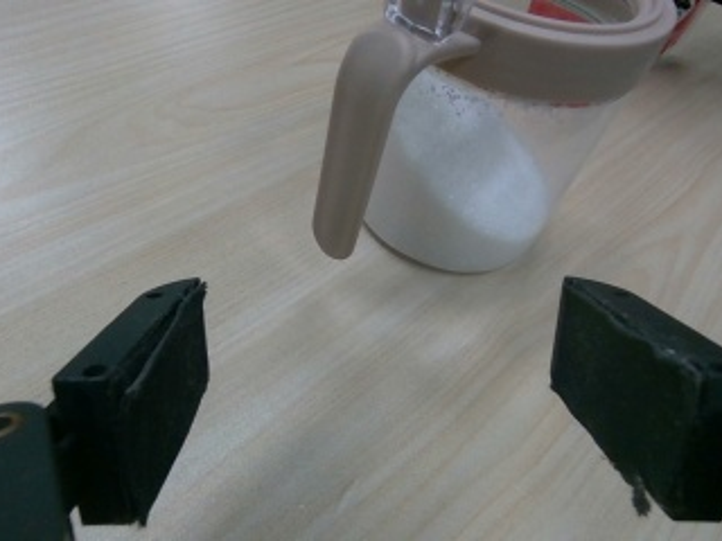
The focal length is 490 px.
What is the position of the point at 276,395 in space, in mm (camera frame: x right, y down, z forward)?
(-26, 38, 147)

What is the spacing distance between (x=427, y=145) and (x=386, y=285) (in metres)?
0.054

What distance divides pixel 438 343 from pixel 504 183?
5.7 centimetres

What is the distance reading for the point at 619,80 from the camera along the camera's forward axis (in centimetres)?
12.8

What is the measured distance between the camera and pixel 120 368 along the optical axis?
0.212ft

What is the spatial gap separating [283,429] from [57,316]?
0.081 metres

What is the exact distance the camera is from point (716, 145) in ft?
0.911

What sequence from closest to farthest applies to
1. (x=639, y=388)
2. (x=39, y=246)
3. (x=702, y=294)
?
(x=639, y=388) < (x=39, y=246) < (x=702, y=294)

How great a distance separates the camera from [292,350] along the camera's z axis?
157 mm

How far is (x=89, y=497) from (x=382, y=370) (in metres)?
0.103

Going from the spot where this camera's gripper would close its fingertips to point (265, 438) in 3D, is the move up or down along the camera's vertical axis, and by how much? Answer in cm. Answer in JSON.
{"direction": "down", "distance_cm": 4.0}

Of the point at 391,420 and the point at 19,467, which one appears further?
the point at 391,420

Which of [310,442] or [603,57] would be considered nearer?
[603,57]

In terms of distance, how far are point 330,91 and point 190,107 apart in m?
0.071

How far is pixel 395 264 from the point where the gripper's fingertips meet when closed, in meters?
0.074

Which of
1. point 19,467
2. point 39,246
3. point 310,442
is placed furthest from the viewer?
point 39,246

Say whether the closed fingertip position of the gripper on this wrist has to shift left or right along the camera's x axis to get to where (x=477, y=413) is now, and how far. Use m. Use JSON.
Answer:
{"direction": "right", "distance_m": 0.031}

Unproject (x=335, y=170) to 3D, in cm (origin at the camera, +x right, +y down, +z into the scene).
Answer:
(-0.7, -2.8, 13.4)

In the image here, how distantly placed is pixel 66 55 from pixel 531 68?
0.757ft

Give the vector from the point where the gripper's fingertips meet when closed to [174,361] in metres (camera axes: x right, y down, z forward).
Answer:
(-0.036, 0.008, -0.034)

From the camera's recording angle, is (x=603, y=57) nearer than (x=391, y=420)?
Yes

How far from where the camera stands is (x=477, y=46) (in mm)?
120

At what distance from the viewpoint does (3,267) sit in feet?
0.521

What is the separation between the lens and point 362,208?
140 mm

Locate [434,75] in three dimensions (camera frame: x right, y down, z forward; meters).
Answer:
(0.020, -0.053, 0.134)

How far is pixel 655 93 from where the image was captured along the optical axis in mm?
307

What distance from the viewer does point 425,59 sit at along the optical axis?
0.372ft
